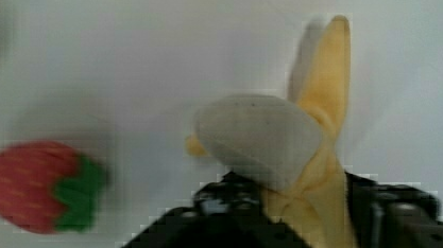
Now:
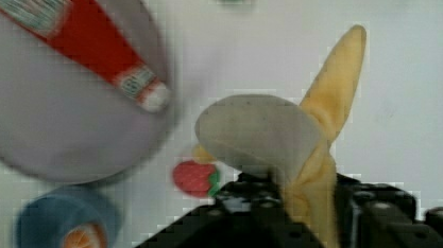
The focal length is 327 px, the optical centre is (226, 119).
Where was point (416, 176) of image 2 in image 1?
out of view
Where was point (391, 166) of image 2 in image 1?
out of view
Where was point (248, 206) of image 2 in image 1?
on the gripper
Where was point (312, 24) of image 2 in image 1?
out of view
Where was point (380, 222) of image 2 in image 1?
on the gripper
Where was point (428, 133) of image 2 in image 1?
out of view
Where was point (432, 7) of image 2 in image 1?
out of view
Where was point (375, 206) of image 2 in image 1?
on the gripper
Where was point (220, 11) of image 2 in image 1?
out of view
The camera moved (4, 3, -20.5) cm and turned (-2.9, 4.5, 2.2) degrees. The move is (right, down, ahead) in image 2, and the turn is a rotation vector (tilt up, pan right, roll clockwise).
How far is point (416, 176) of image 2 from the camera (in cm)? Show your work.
In image 1: out of view, so can't triangulate
Estimated depth ≈ 37.2 cm
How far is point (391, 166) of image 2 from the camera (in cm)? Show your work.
In image 1: out of view, so can't triangulate
Estimated depth ≈ 37.2 cm
